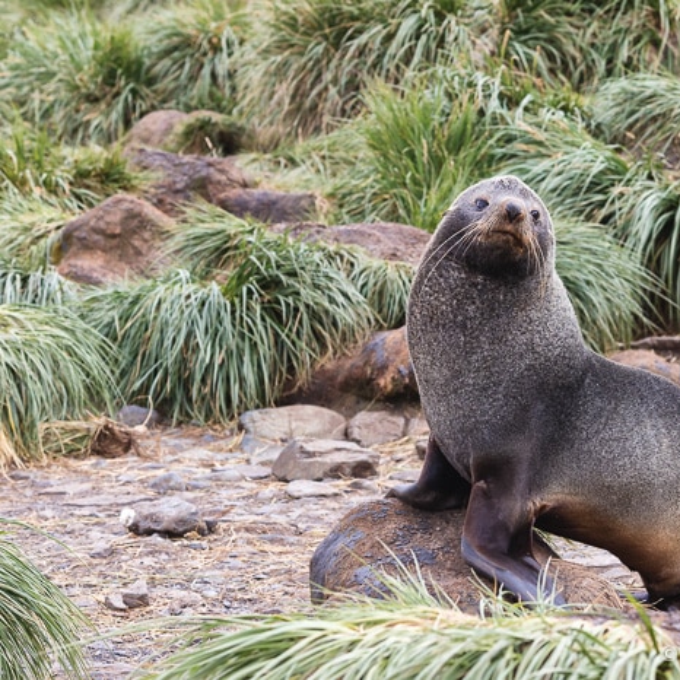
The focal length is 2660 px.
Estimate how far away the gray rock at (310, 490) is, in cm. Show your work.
Edge pixels: (284, 489), (340, 489)
Physical span ~ 24.5 cm
Span in pixels = 340 - 284 = 56 px
Depth = focal length * physical span / span in pixels = 2660 * 24.5 / 56 = 1163.8 cm
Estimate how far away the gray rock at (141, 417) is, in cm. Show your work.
Edge pixels: (117, 412), (159, 422)
Physical span ~ 23.8 cm
Span in pixels = sqrt((159 - 117)**2 + (422 - 412)**2) = 43 px
Depth = focal length * physical span / span in pixels = 2660 * 23.8 / 43 = 1472.3 cm
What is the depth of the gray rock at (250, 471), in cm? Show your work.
Edge pixels: (223, 471), (271, 471)
Physical span ~ 22.5 cm
Span in pixels = 271 - 223 = 48 px
Depth = focal length * physical span / span in pixels = 2660 * 22.5 / 48 = 1246.9 cm
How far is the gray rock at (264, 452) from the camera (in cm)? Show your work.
Edge pixels: (240, 444), (284, 444)
Physical span ~ 22.2 cm
Span in pixels = 284 - 240 = 44 px
Depth = focal length * physical span / span in pixels = 2660 * 22.2 / 44 = 1342.1 cm
